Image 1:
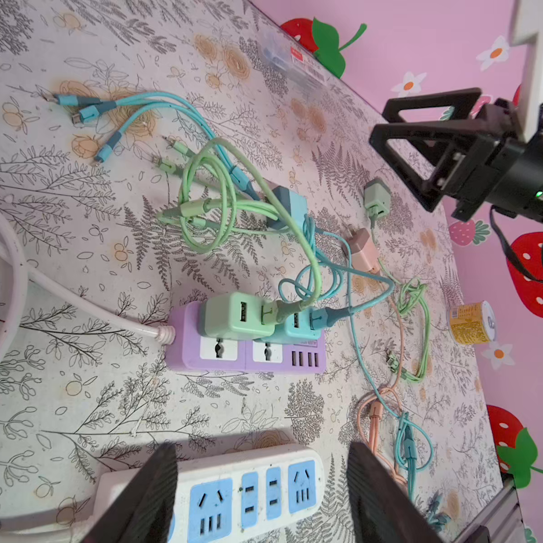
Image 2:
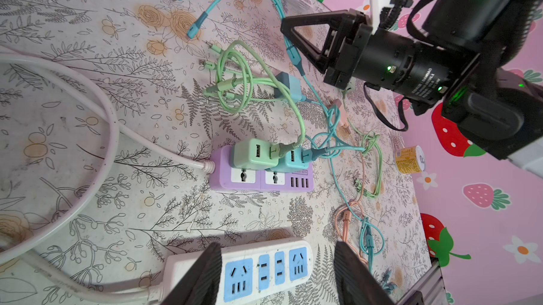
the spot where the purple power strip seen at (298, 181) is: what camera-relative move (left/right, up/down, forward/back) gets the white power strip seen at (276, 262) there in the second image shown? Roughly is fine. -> right 3 cm, up 8 cm and forward 5 cm
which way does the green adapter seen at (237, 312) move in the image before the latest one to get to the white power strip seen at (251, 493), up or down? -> down
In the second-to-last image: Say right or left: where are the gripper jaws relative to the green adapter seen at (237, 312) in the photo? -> right
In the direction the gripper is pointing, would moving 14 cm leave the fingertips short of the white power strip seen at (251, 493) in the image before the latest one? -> no
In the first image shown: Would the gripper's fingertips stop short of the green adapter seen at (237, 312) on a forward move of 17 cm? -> no
